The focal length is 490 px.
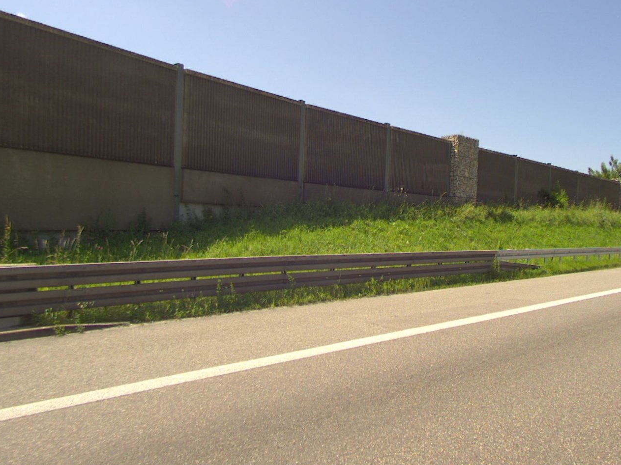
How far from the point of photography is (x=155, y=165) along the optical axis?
13419mm

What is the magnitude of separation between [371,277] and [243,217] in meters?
5.31

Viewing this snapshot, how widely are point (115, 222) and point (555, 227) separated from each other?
2362 cm

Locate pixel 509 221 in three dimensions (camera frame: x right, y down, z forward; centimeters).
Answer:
(1009, -53, 2442)

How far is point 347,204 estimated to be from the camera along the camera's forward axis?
17901 mm

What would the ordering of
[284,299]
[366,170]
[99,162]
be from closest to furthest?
[284,299] → [99,162] → [366,170]

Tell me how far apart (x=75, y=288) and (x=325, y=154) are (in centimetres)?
1217

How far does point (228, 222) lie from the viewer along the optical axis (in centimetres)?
1480

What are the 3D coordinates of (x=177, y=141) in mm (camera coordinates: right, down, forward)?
(-3787, -2514, 14034)

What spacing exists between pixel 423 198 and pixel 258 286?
14.9 metres

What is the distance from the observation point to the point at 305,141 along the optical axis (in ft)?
58.2

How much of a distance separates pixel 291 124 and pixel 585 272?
11.4m

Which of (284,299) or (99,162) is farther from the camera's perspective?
(99,162)

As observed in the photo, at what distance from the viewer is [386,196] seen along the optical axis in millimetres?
19648

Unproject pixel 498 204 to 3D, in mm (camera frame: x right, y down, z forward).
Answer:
(9935, -1431, 25346)

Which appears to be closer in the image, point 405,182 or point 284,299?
point 284,299

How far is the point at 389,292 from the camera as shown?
11192 mm

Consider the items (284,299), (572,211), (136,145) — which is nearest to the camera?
(284,299)

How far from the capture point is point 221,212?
15240 millimetres

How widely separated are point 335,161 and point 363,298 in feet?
30.8

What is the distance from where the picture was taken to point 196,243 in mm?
12641

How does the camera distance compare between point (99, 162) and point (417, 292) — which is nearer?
point (417, 292)

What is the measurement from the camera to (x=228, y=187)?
1520 centimetres
